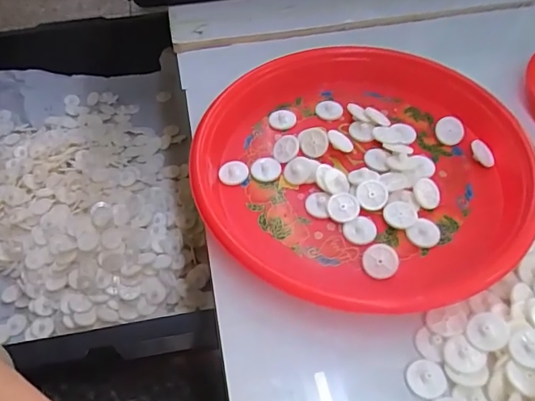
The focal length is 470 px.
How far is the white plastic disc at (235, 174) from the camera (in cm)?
34.9
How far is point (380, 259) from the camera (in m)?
0.294
